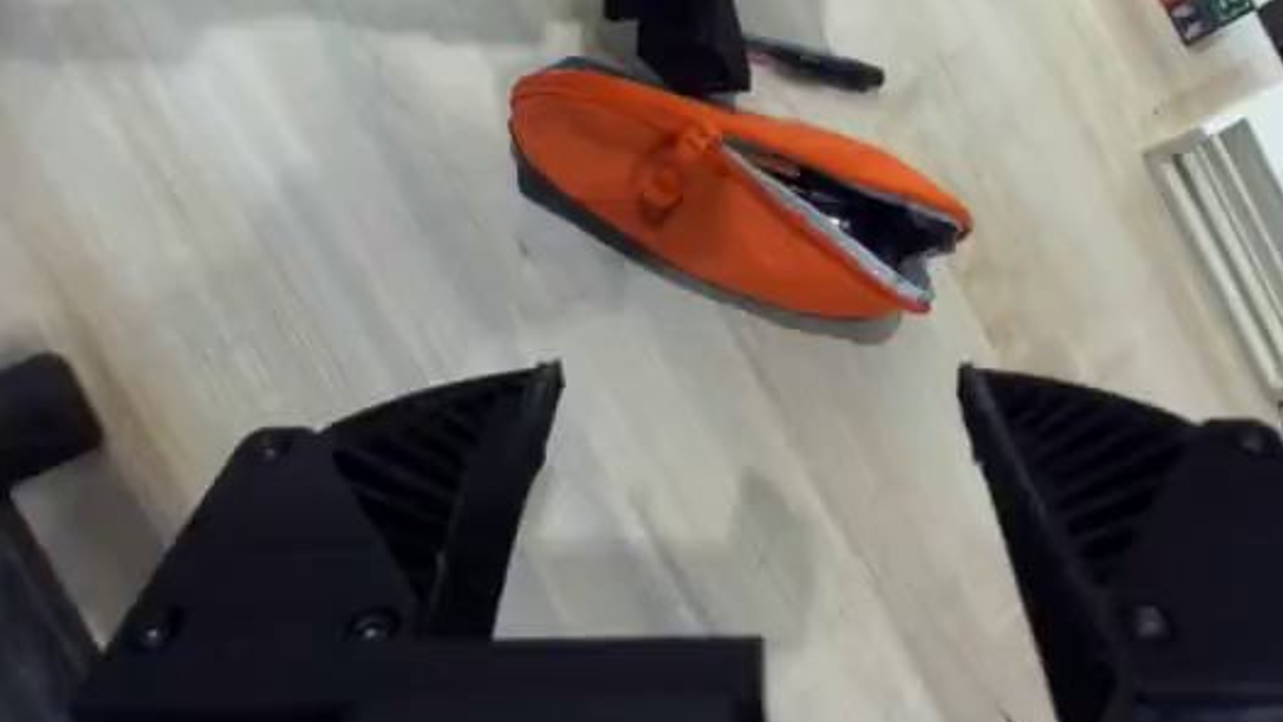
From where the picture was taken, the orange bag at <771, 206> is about 41 cm away.
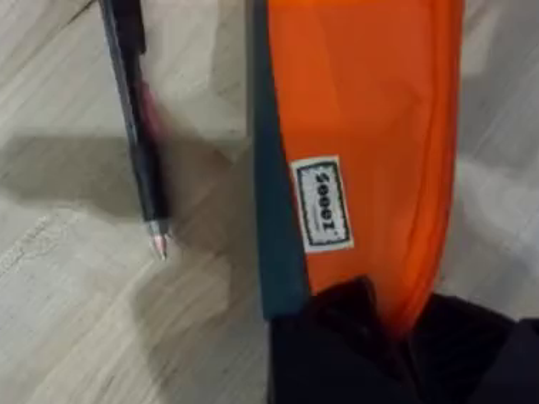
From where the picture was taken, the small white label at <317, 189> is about 19 cm away.
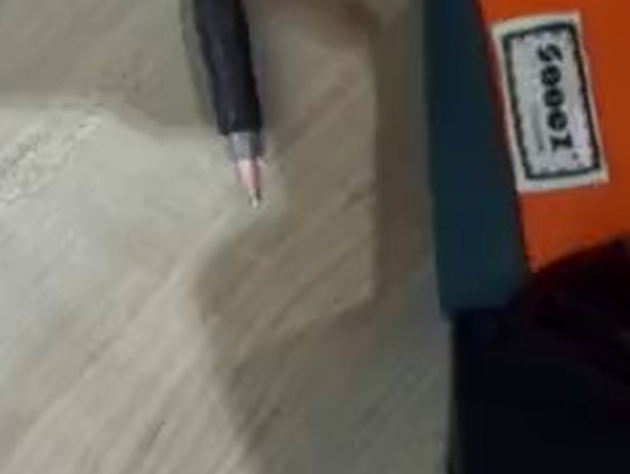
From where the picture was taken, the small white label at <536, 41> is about 19 cm away.
